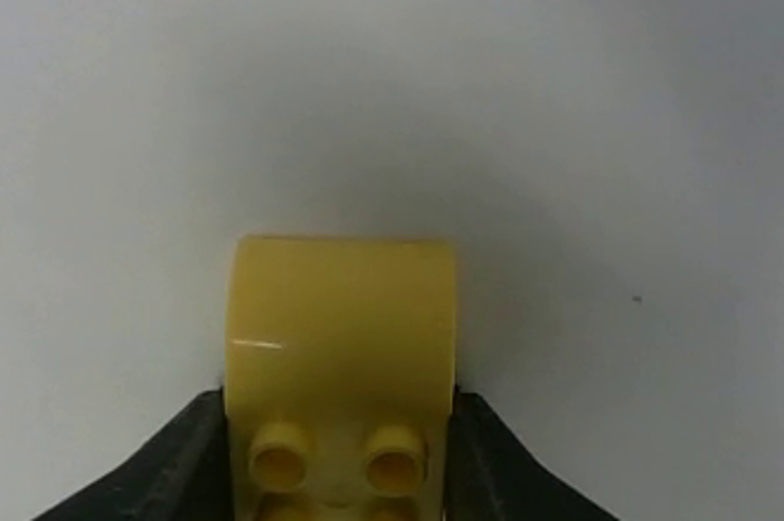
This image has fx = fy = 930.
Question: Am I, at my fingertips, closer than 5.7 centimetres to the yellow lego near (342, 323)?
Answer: Yep

